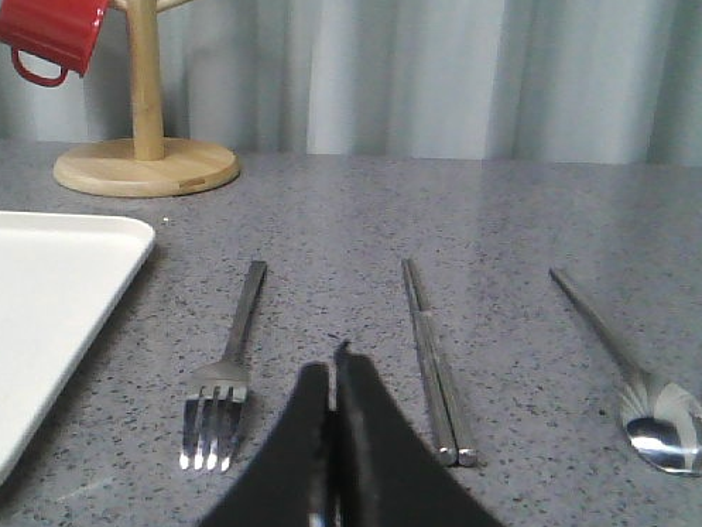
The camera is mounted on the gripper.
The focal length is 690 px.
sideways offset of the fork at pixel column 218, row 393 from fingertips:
left 4.8 centimetres
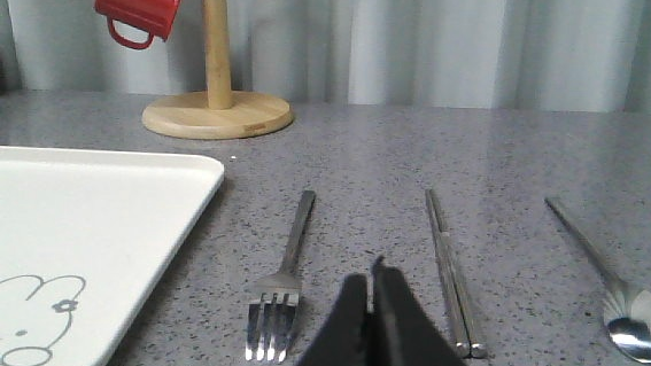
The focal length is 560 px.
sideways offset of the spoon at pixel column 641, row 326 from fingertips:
right 13.3 centimetres
